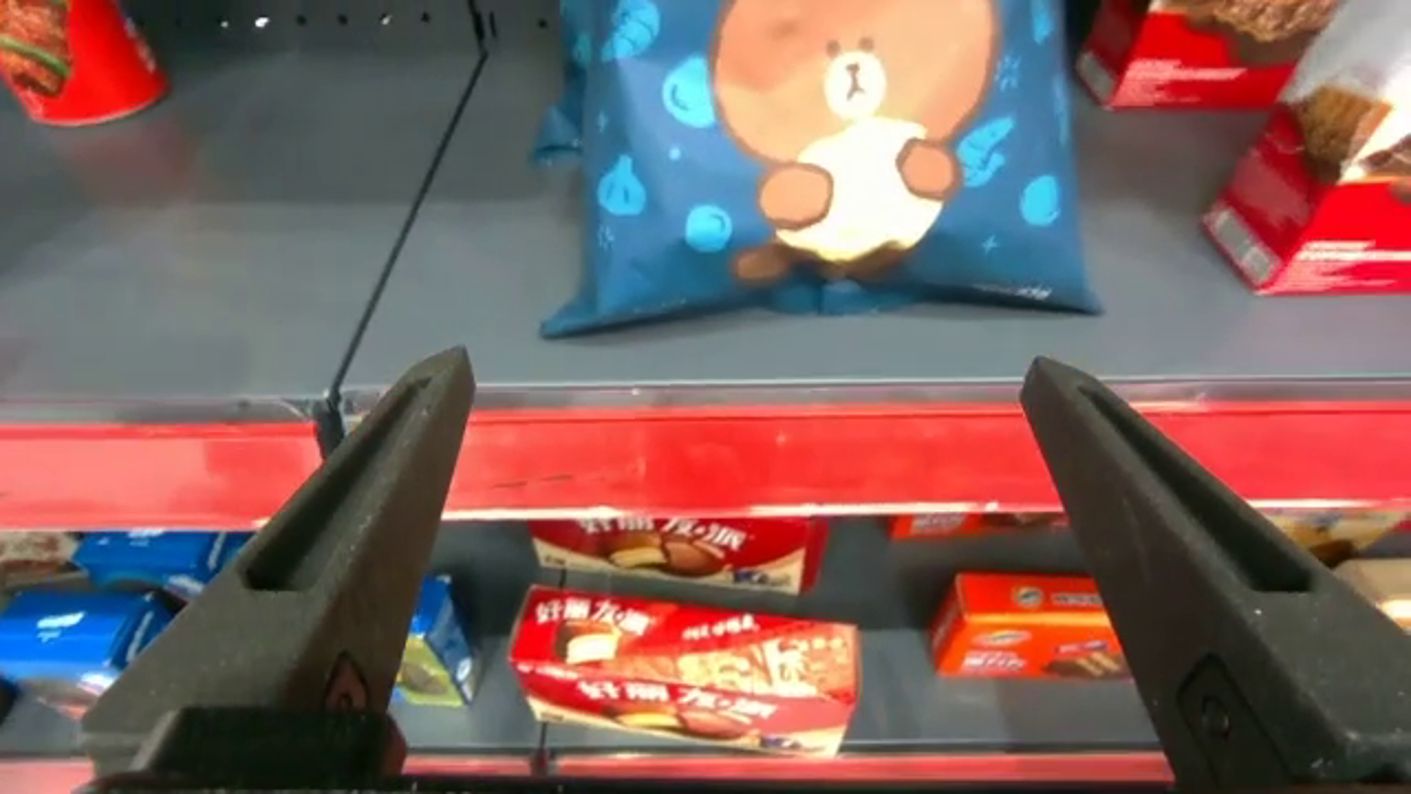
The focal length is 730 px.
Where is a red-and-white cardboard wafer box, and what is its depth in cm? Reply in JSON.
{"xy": [677, 671], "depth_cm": 48.5}
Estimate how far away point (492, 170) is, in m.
0.346
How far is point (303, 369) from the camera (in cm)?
25.8
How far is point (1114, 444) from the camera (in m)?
0.097
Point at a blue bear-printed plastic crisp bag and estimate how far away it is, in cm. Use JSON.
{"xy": [830, 173], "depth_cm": 21.9}
